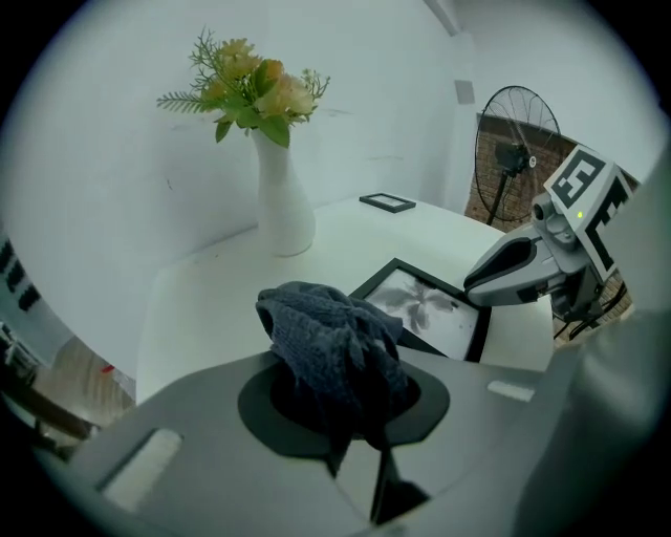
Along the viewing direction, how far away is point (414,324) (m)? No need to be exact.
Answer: From where the picture was taken, point (414,324) is about 0.15 m away.
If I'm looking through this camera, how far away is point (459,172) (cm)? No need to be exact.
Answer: The estimated depth of point (459,172) from the camera is 114 cm.
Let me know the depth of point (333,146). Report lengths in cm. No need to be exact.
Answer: The depth of point (333,146) is 41 cm.
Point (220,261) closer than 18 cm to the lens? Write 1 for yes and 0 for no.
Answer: 0
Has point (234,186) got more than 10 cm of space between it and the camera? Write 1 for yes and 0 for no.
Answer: 1
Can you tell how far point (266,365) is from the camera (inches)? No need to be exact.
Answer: Point (266,365) sits 3 in from the camera.
